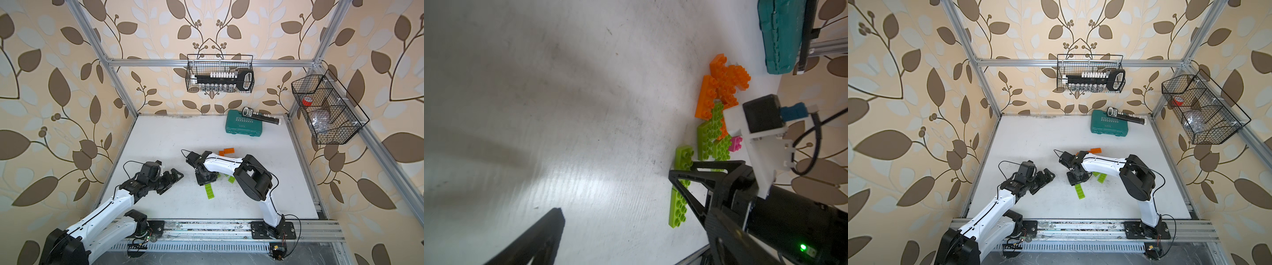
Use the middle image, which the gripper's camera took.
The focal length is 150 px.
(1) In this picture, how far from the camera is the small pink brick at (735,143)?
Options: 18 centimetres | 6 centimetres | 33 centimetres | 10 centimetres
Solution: 33 centimetres
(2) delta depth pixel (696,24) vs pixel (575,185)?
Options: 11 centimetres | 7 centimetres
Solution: 7 centimetres
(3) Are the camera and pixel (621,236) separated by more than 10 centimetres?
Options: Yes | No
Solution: Yes
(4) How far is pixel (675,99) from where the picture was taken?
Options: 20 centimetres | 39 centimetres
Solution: 20 centimetres
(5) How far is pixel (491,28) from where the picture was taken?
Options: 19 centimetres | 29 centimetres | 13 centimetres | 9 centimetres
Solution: 9 centimetres
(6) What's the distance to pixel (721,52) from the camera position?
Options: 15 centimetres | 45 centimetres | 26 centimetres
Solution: 26 centimetres
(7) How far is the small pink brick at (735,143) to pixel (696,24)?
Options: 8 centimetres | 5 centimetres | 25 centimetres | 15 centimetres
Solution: 25 centimetres
